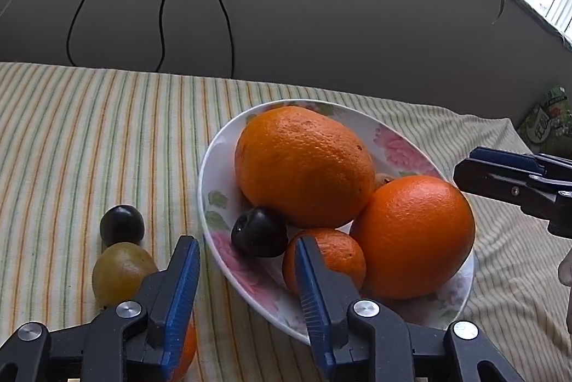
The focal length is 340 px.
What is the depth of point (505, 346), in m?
0.158
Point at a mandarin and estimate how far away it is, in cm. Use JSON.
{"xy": [336, 255], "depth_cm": 13.4}
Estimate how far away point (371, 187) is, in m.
0.157
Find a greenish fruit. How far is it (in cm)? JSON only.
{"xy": [120, 271], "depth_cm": 13.1}
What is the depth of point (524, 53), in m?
0.508
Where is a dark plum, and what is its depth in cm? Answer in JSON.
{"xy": [259, 233], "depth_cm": 14.3}
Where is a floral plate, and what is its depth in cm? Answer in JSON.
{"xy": [418, 310], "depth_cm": 15.1}
